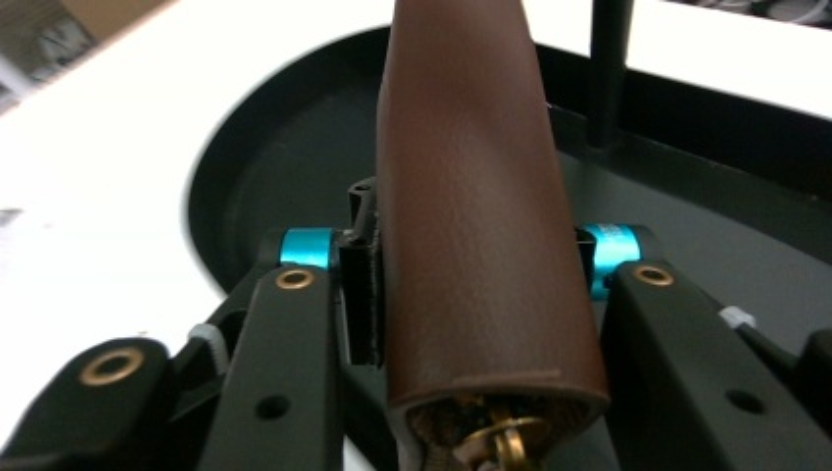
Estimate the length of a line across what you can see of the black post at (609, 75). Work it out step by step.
True span ~ 1.0 cm
Endpoints: (591, 73), (622, 77)
Span in pixels = sqrt((622 - 591)**2 + (77 - 73)**2) = 31 px
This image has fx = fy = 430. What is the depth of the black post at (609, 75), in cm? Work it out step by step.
Depth = focal length * true span / span in pixels = 430 * 1.0 / 31 = 13.9 cm
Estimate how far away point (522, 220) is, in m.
0.064
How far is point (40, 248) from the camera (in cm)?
23.0
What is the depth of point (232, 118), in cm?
21.0
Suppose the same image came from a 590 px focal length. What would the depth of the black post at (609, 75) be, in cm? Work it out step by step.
Depth = focal length * true span / span in pixels = 590 * 1.0 / 31 = 19.0 cm
